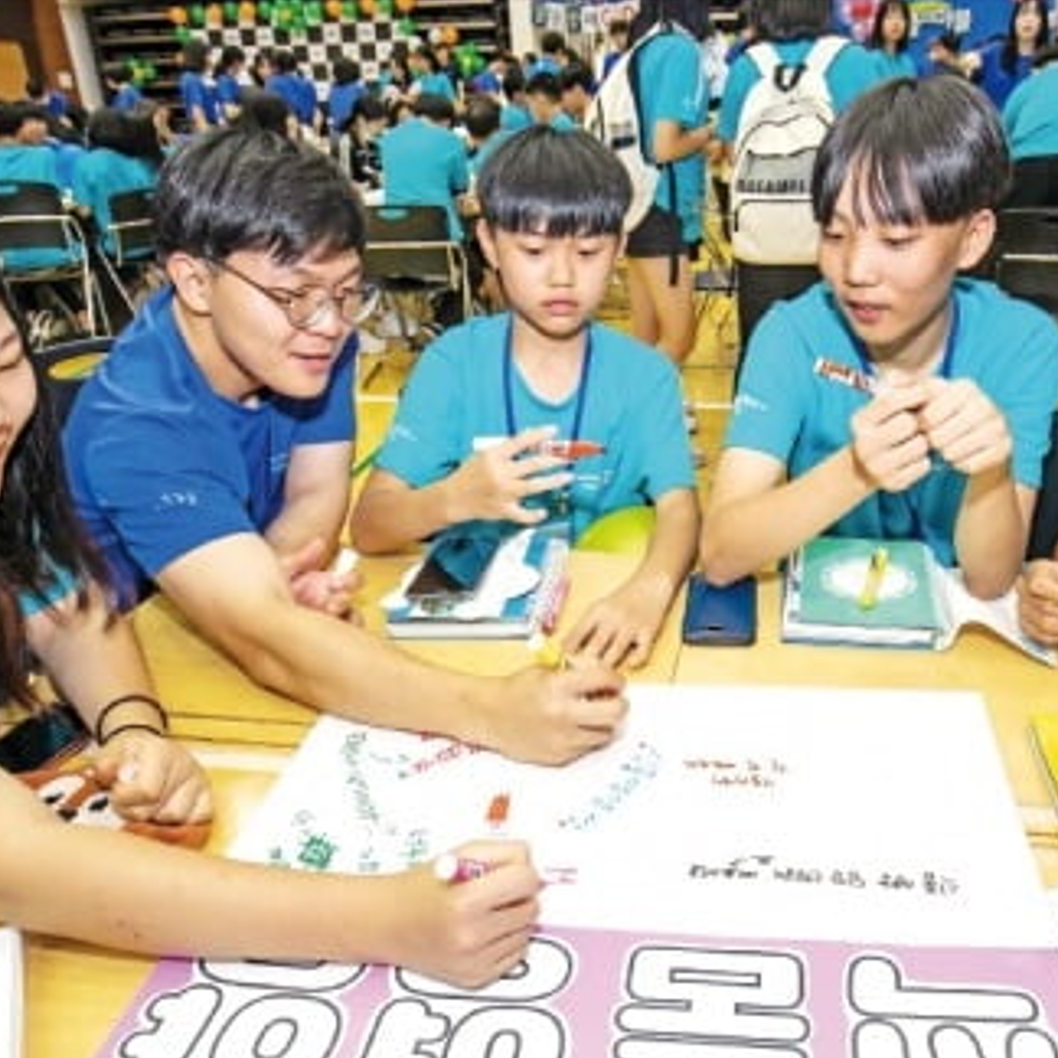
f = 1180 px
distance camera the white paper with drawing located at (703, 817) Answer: 84.8 cm.
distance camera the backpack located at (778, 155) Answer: 257.1 cm.
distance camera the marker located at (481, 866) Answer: 73.8 cm.
